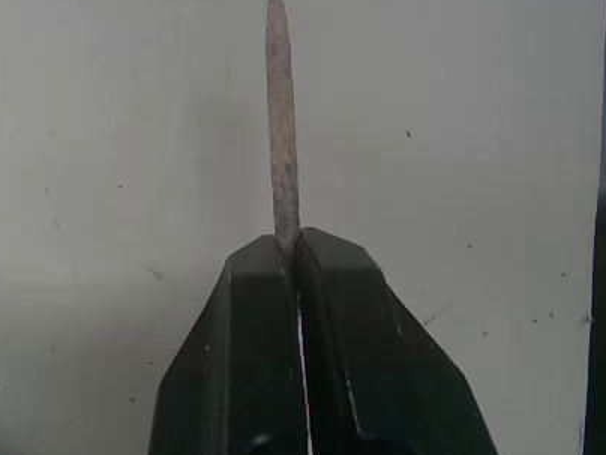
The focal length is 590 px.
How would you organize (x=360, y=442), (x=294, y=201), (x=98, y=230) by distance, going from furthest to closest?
(x=98, y=230) → (x=294, y=201) → (x=360, y=442)

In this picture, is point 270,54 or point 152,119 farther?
point 152,119

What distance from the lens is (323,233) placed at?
0.09m

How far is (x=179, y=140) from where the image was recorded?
0.434 feet

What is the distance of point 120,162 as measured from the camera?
0.420ft

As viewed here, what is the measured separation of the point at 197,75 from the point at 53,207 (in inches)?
1.77

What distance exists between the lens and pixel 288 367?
2.54 inches

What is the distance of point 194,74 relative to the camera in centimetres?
13.5

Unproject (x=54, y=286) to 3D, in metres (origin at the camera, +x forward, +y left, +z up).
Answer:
(0.118, 0.051, -0.012)

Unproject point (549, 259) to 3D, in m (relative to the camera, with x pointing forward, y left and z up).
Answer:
(0.148, -0.059, -0.007)

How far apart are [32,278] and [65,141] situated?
3.1 centimetres

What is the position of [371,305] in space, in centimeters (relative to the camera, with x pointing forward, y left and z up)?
(7.3, -0.8, -0.9)

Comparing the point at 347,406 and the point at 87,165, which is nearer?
the point at 347,406

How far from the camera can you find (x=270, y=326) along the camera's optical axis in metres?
0.07

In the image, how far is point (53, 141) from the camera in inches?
4.92

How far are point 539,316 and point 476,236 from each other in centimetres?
2.3

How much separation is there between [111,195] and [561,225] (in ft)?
0.35

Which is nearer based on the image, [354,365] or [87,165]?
[354,365]

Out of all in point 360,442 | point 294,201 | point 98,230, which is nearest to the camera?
point 360,442

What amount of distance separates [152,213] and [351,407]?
78 mm

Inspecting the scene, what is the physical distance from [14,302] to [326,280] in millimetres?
73

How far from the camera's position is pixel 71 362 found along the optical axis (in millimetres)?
114

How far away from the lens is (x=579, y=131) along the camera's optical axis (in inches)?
6.34
